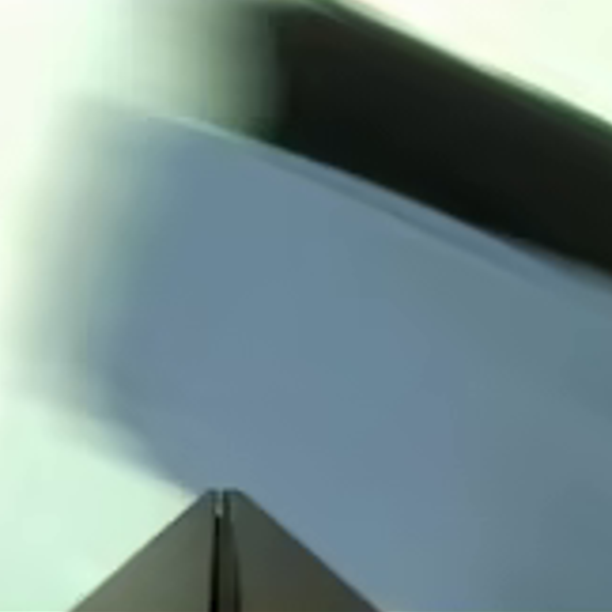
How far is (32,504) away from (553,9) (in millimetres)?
375

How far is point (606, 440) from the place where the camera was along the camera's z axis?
37.6cm

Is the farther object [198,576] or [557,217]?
[557,217]

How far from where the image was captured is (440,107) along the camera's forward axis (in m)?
0.381

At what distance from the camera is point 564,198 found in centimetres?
37.0

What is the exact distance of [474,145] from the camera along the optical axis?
378 millimetres

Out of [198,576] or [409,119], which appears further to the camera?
[409,119]

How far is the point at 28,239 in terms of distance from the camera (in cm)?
46.6

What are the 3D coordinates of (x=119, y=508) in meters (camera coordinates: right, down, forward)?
(-0.106, 0.115, 0.482)

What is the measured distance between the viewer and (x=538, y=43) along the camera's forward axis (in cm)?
39.6

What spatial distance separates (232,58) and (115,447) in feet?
0.708

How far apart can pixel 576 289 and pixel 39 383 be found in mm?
287

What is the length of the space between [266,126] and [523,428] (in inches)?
7.03

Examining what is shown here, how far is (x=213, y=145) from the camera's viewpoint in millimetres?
421

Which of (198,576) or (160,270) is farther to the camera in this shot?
(160,270)

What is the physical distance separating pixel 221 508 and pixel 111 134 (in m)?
0.305

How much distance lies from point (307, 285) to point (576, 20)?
16.0 cm

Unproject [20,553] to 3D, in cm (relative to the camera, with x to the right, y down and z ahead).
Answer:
(-17.1, 14.9, 50.2)

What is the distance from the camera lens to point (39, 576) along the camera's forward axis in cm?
50.1

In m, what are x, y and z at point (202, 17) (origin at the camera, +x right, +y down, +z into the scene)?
(-0.050, -0.139, 0.420)

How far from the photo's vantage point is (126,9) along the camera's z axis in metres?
0.430
